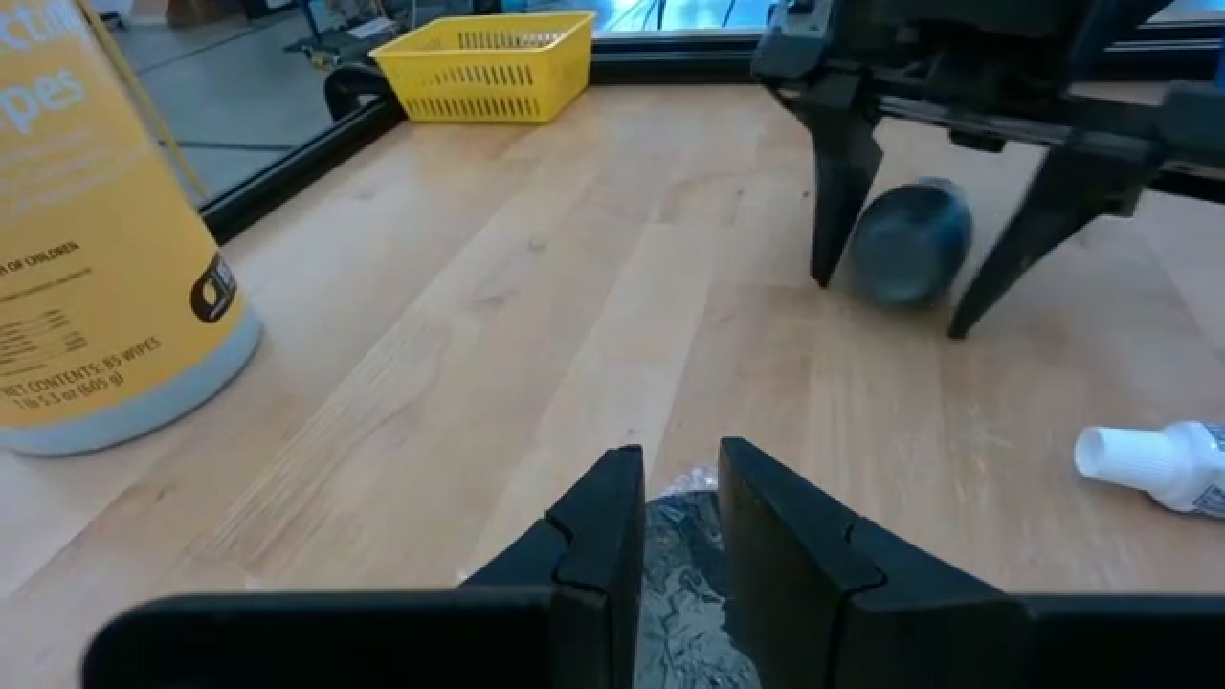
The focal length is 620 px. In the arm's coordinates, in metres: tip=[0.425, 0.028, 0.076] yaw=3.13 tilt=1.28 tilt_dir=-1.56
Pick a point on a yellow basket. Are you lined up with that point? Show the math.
Yellow basket: at (494, 67)
Spot straight below the gripper: (681, 658)
Gap right in the picture ≈ -0.101 m
Gap up in the picture ≈ 0.406 m
Picture right, in the arm's axes = (cos(yaw), sin(yaw)) = (cos(3.13), sin(3.13)) = (-1.000, 0.012)
Picture up, in the arm's axes = (-sin(yaw), cos(yaw)) = (-0.012, -1.000)
Move = gap right × picture right + gap up × picture up = -0.101 × (-1.000, 0.012) + 0.406 × (-0.012, -1.000) = (0.096, -0.407) m
Target = tip + move = (0.425, 0.028) + (0.096, -0.407) = (0.521, -0.379) m
Distance to move = √(0.096² + (-0.407)²) = 0.418 m
Lined up (within 0.02 m)? 0.418 ≥ 0.02, so no
